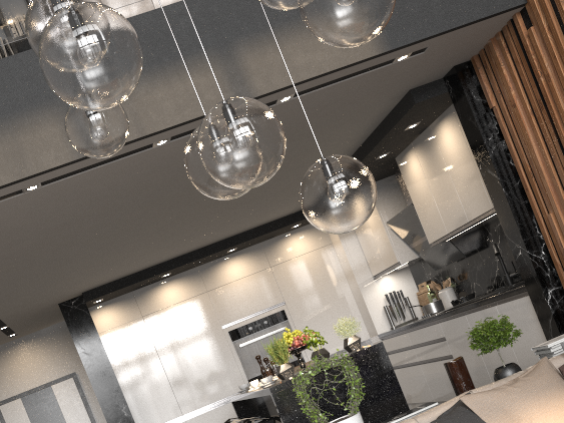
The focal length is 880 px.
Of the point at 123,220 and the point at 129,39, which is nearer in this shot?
the point at 129,39

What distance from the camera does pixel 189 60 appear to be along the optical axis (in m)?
4.82

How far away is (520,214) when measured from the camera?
5844mm

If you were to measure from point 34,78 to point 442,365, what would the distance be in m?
4.66

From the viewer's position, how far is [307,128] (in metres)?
5.98

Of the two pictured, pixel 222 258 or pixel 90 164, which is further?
pixel 222 258

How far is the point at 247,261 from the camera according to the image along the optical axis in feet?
31.1

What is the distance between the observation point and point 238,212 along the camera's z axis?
310 inches

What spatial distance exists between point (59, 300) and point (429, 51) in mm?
4680

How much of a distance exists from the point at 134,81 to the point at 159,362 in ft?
23.8

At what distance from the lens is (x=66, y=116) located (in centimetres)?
263

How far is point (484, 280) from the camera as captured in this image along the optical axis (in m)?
7.91

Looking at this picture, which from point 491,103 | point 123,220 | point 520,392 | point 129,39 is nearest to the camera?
point 129,39

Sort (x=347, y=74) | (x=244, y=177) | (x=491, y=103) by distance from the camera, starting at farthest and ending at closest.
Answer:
1. (x=491, y=103)
2. (x=347, y=74)
3. (x=244, y=177)

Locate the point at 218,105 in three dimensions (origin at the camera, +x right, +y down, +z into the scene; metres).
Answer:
(-0.17, -0.27, 2.38)

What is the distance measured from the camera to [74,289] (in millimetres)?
8257

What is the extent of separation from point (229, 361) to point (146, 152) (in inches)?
182

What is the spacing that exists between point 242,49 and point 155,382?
4.99 m

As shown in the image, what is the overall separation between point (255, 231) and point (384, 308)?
1.58 meters

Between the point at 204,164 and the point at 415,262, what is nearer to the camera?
the point at 204,164

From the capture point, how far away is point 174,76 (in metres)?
4.78

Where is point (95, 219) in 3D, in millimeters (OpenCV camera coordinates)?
(-1247, 55, 5957)

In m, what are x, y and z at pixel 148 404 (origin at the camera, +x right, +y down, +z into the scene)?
(-1.39, 1.99, 8.93)
